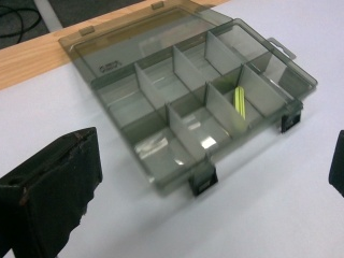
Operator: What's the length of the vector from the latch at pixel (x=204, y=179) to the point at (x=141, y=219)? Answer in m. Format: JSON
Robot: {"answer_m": 0.07}
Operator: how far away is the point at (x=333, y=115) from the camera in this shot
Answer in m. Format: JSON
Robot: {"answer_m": 0.26}
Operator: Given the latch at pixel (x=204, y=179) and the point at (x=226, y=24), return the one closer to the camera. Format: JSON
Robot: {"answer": "latch at pixel (x=204, y=179)"}
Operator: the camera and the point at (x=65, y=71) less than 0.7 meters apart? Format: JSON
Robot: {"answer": true}
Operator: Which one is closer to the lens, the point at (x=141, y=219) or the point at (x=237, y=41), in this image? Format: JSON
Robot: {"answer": "point at (x=141, y=219)"}
